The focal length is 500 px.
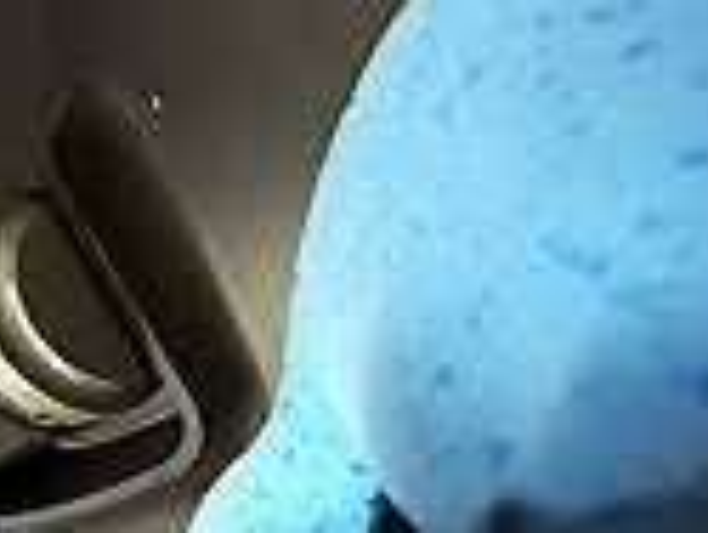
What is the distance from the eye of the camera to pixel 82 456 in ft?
1.198

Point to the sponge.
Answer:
[574,257]

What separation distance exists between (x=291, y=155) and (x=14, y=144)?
8.57 inches

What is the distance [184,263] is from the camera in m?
0.278

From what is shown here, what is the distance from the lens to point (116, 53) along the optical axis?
0.917 ft

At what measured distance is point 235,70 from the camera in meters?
0.261

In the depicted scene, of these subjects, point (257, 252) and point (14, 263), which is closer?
point (14, 263)

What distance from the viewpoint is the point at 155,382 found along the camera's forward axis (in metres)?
0.266

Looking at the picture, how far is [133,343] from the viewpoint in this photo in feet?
0.862

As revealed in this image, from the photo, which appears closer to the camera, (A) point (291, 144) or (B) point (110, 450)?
(A) point (291, 144)

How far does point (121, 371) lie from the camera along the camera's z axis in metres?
0.250

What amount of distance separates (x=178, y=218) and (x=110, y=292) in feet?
0.174

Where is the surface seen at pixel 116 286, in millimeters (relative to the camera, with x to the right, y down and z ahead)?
(-124, 10, 257)

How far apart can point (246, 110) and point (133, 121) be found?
67 millimetres

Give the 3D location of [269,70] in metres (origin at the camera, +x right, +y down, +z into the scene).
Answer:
(-0.044, -0.101, 0.257)

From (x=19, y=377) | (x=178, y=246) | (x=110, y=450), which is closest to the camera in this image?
(x=19, y=377)

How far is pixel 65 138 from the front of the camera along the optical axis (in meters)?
0.257

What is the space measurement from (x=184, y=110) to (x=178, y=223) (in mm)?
62
